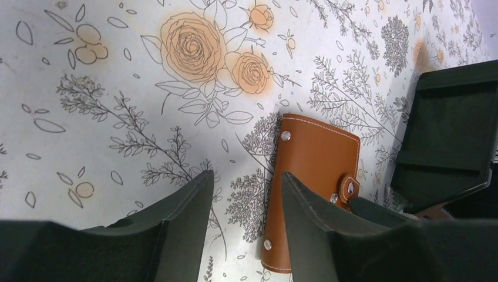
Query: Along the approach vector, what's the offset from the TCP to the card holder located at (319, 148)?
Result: 3.2 centimetres
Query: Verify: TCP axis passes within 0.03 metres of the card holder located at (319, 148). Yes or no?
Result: No
